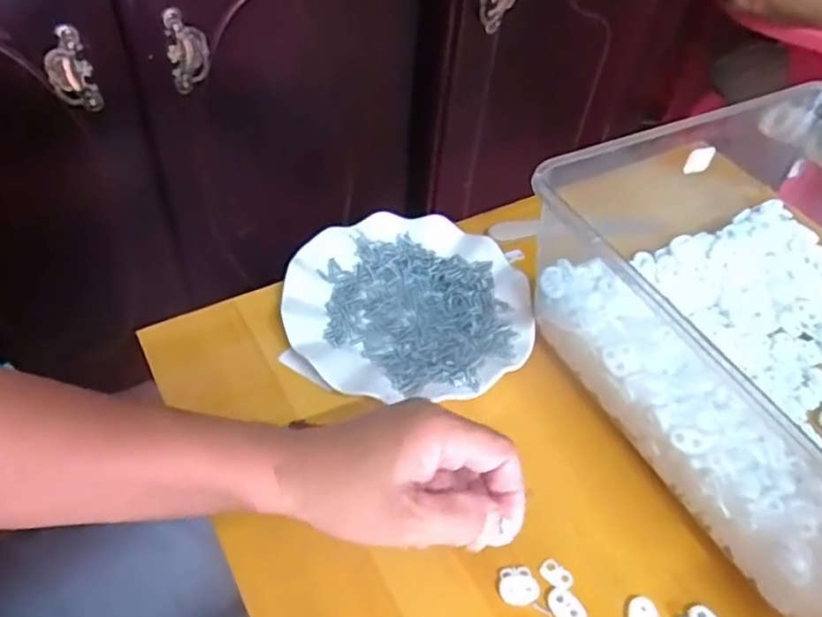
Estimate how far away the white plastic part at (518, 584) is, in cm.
39.0
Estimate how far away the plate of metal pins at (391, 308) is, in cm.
51.7
